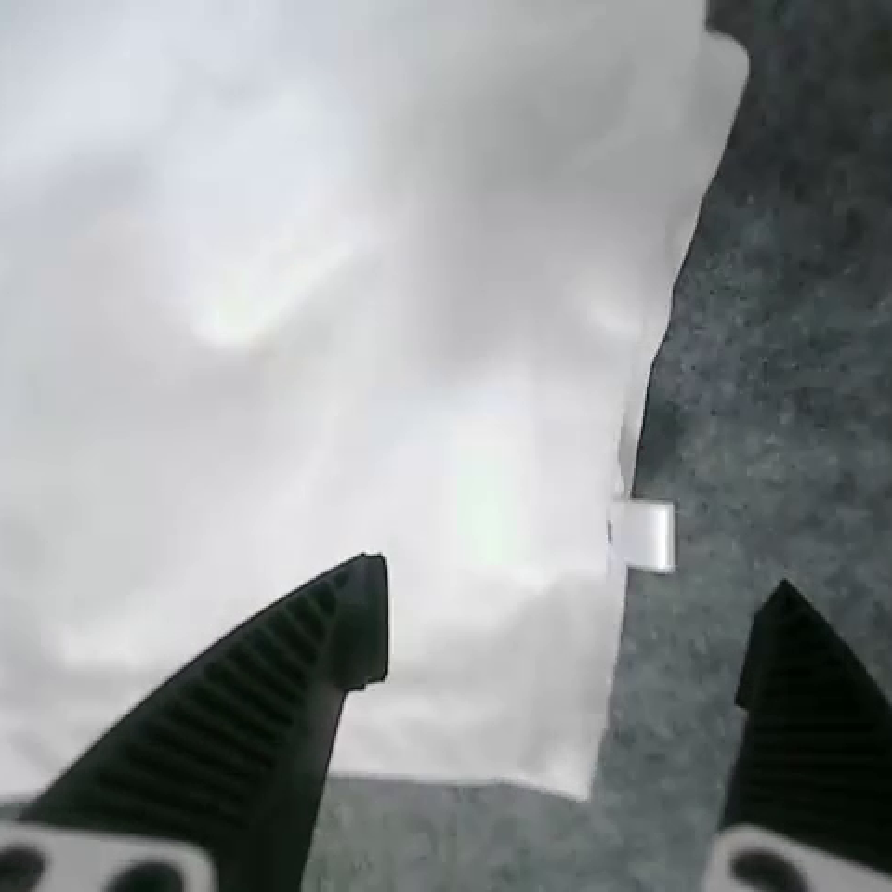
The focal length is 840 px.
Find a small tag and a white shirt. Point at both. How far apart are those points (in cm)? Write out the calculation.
Small tag: at (642, 536), depth ≈ 18.7 cm
White shirt: at (300, 372), depth ≈ 18.4 cm
Gap in the image plane ≈ 8.4 cm
Depth gap = 18.7 - 18.4 = 0.3 cm
Total distance = √(gap in the image plane² + depth gap²) = √(8.4² + 0.3²) = 8.4 cm
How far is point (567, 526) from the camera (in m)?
0.188
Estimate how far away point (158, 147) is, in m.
0.175
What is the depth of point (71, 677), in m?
0.210
